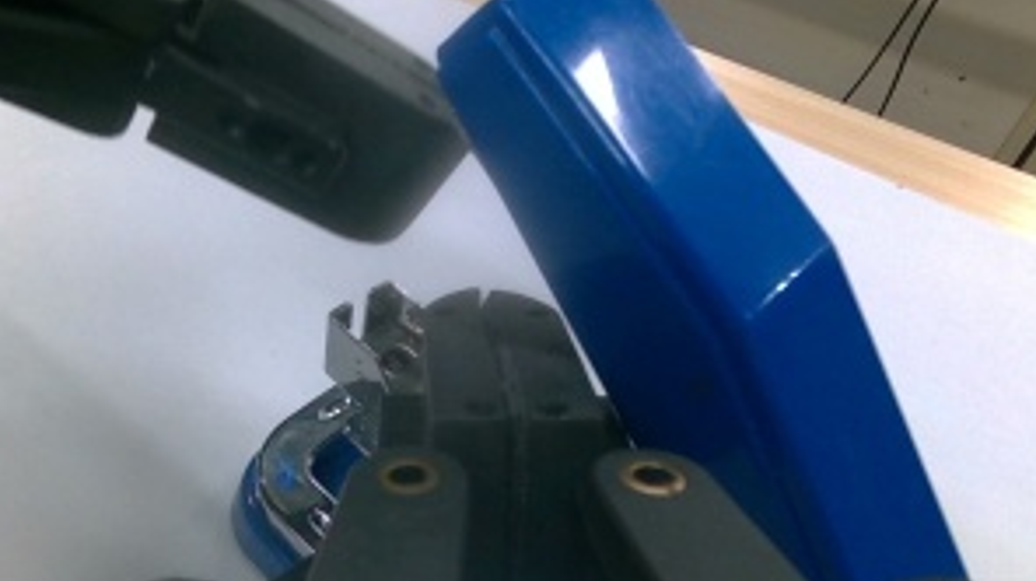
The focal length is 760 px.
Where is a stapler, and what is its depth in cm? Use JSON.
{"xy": [691, 239], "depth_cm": 8.3}
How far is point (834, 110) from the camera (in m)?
0.342
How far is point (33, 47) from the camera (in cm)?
7.7
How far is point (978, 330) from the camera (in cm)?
20.0
